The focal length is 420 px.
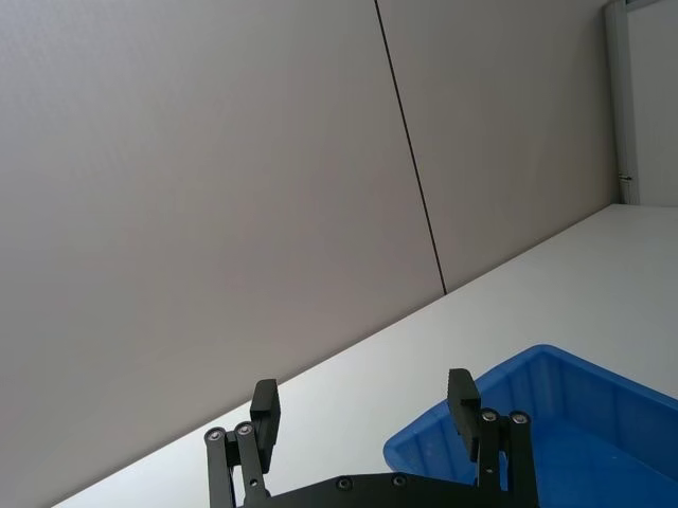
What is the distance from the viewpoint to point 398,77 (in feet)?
1.843

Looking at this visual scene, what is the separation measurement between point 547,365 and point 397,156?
1.097ft

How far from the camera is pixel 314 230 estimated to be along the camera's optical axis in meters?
0.539

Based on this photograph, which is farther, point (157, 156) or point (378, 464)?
point (157, 156)

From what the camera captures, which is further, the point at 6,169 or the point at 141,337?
the point at 141,337

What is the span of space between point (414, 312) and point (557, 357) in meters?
0.295

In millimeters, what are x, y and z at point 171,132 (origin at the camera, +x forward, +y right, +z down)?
(451, -184, -125)

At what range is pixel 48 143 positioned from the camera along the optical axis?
404mm

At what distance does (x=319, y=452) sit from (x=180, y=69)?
42.5 cm

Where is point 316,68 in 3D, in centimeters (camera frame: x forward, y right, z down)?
(51.1, -3.0, -22.1)

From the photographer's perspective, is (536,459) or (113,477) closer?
(536,459)

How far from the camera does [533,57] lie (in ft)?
2.147

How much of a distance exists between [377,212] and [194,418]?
13.81 inches

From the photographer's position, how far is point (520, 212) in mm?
697

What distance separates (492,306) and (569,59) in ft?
1.452

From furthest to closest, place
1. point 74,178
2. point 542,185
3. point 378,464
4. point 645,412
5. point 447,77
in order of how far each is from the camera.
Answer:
point 542,185
point 447,77
point 74,178
point 378,464
point 645,412

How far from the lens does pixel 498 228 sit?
0.680 m

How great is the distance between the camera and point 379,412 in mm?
444

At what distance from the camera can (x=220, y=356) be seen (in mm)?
508

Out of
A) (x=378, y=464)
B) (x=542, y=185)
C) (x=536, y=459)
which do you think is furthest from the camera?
(x=542, y=185)

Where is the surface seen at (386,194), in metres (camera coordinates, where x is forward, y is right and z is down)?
(0.578, 0.063, -0.074)

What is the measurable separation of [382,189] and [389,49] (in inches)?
7.29

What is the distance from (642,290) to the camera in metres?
0.516
